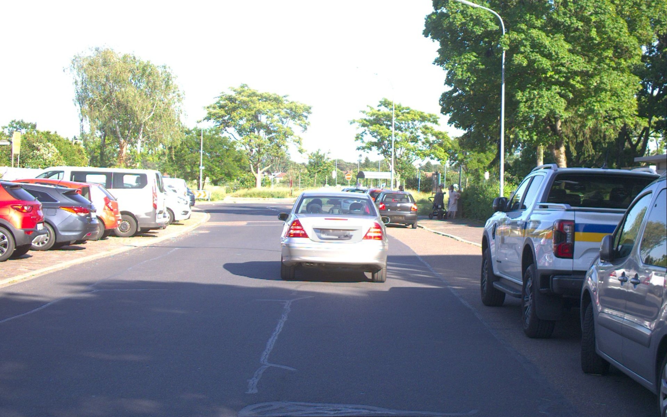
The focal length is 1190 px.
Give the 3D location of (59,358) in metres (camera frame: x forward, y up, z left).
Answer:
(10.43, -1.34, 2.38)

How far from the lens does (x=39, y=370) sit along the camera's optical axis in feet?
32.2

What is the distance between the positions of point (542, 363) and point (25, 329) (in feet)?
17.9

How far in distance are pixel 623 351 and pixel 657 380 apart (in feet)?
2.93

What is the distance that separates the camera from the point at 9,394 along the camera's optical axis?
28.6ft

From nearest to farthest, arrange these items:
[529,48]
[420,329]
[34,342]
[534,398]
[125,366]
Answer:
[534,398], [125,366], [34,342], [420,329], [529,48]

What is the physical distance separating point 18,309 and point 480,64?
117 ft

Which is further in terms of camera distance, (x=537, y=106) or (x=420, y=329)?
(x=537, y=106)

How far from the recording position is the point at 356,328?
43.1 ft

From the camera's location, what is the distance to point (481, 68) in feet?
158

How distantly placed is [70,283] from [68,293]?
154cm

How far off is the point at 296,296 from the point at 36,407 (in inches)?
328

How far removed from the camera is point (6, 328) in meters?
12.6

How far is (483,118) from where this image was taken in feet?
168

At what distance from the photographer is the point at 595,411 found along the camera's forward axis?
8.71 metres

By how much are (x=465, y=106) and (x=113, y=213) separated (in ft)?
77.1

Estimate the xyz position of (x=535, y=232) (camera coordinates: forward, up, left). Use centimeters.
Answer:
(1309, -31, -225)

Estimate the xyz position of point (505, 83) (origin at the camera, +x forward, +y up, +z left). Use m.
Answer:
(53.16, 5.34, -7.78)

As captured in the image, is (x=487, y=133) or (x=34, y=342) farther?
(x=487, y=133)

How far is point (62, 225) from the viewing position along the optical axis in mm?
25800

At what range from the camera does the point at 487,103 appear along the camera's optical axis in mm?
51411

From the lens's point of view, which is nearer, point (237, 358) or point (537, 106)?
point (237, 358)

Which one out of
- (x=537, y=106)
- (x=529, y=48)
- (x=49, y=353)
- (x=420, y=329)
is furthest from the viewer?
(x=537, y=106)
